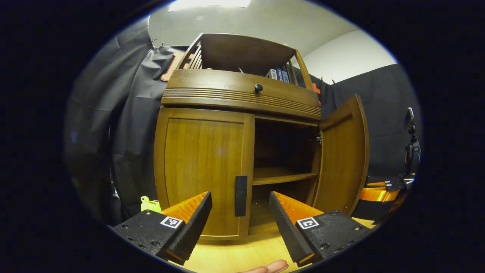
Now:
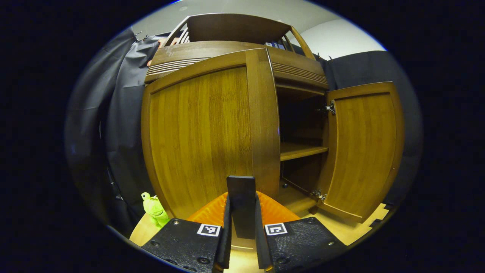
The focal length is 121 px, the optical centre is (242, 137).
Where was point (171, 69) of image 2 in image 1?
[183, 95]
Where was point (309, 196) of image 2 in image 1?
hidden
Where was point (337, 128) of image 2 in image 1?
[325, 157]
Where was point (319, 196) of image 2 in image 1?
hidden
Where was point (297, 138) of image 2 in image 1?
[290, 164]
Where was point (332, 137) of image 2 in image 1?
[320, 165]
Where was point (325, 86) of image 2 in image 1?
[317, 118]
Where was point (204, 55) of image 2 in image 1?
[212, 86]
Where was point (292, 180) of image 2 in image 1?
hidden
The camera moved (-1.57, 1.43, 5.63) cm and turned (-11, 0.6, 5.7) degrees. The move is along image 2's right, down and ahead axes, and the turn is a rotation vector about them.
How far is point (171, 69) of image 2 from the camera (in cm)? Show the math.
In image 1: (183, 95)
Lens distortion: too large to triangulate
Depth by eye ≈ 20.4 cm
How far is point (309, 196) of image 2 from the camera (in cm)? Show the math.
In image 1: hidden, so can't triangulate
Depth by eye ≈ 45.4 cm
